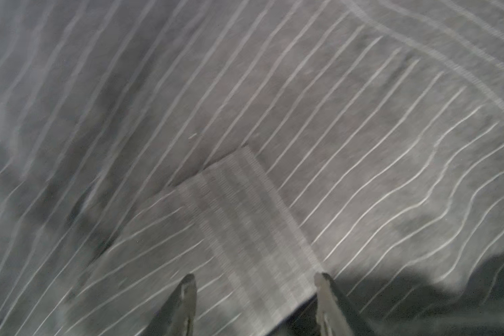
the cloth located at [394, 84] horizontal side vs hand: right
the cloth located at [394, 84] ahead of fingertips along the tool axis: 6.4 centimeters
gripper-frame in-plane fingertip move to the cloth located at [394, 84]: 7.5 centimeters right and 6.8 centimeters up
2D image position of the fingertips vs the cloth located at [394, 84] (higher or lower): lower
